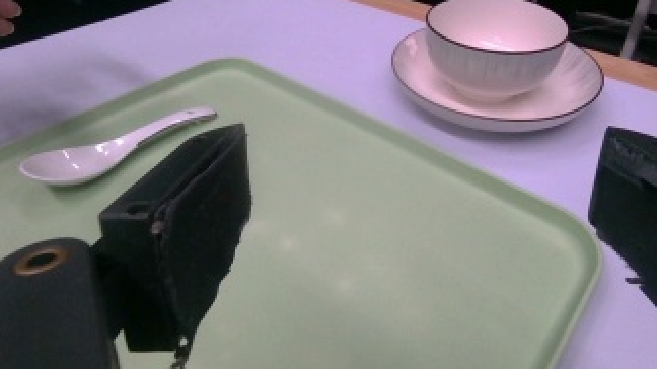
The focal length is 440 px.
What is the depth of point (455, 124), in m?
0.367
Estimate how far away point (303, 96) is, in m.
0.391
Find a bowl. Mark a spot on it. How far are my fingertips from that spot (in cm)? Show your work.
Where the fingertips would meet: at (411, 155), depth ≈ 11.2 cm
Bowl: at (495, 35), depth ≈ 39.8 cm
Forward = object depth - fingertip depth = 39.8 - 11.2 = 28.6 cm
Right of the fingertips ≈ 9.9 cm
Down from the fingertips ≈ -9.1 cm
Straight-line distance = √(forward² + right² + down²) = √(28.6² + 9.9² + (-9.1)²) = 31.6 cm
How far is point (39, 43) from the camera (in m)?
0.499
